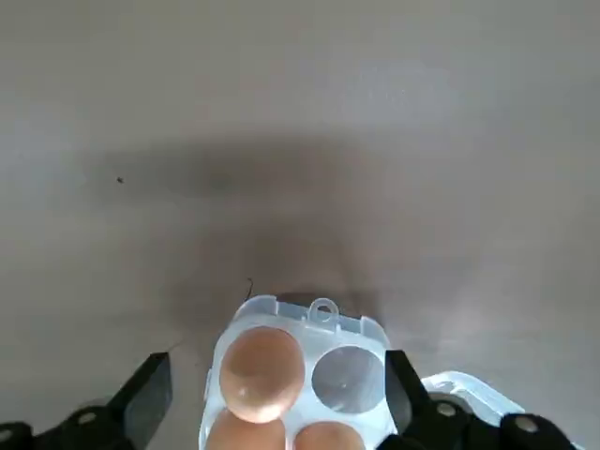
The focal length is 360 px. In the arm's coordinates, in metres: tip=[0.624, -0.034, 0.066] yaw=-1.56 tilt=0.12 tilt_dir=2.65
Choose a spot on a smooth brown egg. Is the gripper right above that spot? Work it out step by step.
Smooth brown egg: at (322, 435)
Going straight down, the gripper lands at: (288, 317)
Offset right in the picture ~ 0.017 m
Offset up in the picture ~ -0.065 m
Picture right, in the arm's axes = (cos(yaw), sin(yaw)) = (cos(-1.56), sin(-1.56)) = (0.011, -1.000)
Picture up, in the arm's axes = (-sin(yaw), cos(yaw)) = (1.000, 0.011)
Move = offset right * picture right + offset up * picture up = 0.017 * (0.011, -1.000) + (-0.065) * (1.000, 0.011) = (-0.065, -0.018) m
Goal = tip + move = (0.624, -0.034) + (-0.065, -0.018) = (0.559, -0.052) m
Length of the move = sqrt((-0.065)**2 + (-0.018)**2) = 0.067 m
Lined up (within 0.02 m)? 0.067 >= 0.02, so no
